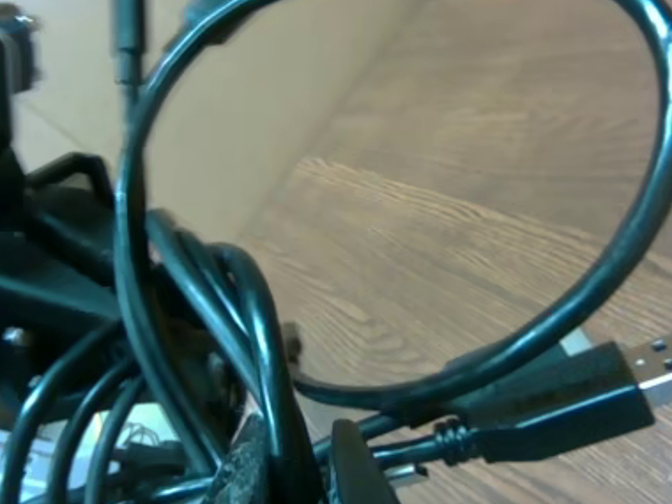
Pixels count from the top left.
Report the point-to-point distance between the spot at pixel [626, 108] and the spot at pixel [444, 471]. (Unit: cm)
About 36.8 centimeters.
Estimate the camera's range to the spot at pixel [637, 149]. (Unit: cm)
About 50.0 centimeters.
what is distance of the spot at pixel [626, 108] to the camera
(Unit: cm)
About 53.7 centimeters.
